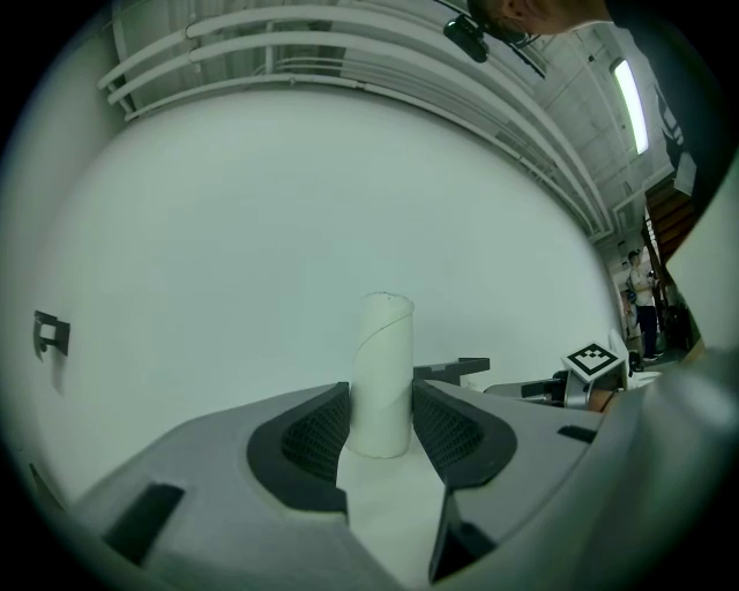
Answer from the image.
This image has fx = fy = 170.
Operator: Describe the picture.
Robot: A fisheye view shows a gripper with dark finger pads around a white cardboard-like tube in front of a plain white surface, with pipes overhead and people at the edges.
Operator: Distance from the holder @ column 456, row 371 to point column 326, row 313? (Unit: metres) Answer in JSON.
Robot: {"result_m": 0.245}
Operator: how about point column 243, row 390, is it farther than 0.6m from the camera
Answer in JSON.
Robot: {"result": false}
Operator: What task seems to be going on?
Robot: A gripper seems to be picking up or placing a white tube.
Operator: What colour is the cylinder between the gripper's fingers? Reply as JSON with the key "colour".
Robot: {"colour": "white"}
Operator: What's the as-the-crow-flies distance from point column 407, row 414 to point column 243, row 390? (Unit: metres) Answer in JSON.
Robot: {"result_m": 0.287}
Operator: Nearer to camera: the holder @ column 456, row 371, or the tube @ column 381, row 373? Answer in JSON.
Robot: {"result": "tube"}
